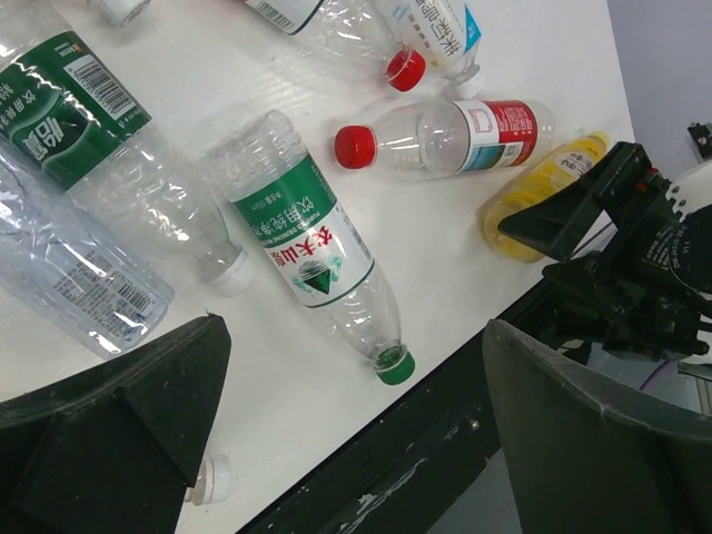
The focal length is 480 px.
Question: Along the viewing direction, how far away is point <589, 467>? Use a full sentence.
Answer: Point <589, 467> has a depth from the camera of 7.3 centimetres.

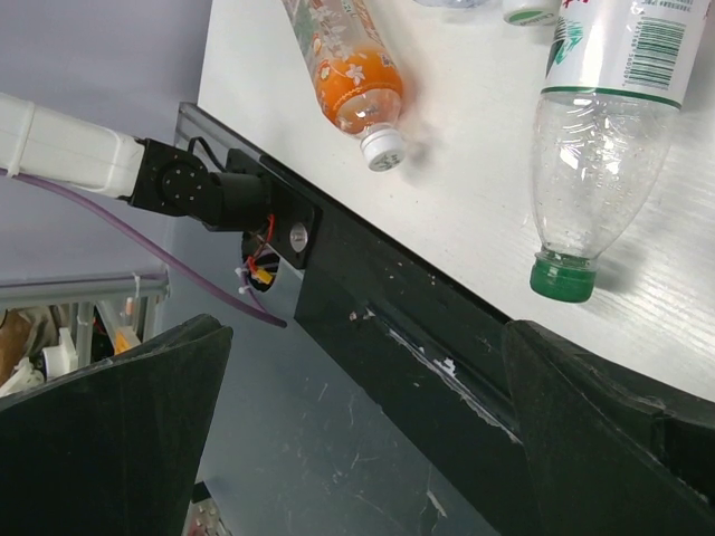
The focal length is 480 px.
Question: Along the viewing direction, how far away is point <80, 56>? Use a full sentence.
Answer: Point <80, 56> has a depth from the camera of 62.2 centimetres.

